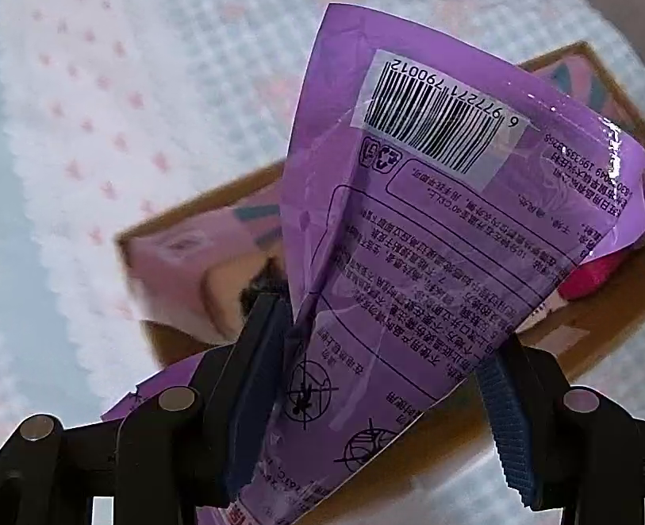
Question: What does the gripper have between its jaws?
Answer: A shiny purple packet

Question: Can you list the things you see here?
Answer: purple packet, brown-edged box with pink artwork, pale patterned cloth, black gripper jaws

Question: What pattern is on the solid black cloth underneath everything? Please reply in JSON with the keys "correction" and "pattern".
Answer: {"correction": "the cloth is not black; it is white and pale blue", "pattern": "light blue checks and small pink motifs"}

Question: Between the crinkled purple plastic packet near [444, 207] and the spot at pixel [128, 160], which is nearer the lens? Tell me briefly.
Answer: The crinkled purple plastic packet near [444, 207].

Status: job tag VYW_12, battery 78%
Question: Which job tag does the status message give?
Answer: VYW_12

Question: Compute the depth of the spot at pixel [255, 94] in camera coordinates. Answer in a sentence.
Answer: It's 389 mm away.

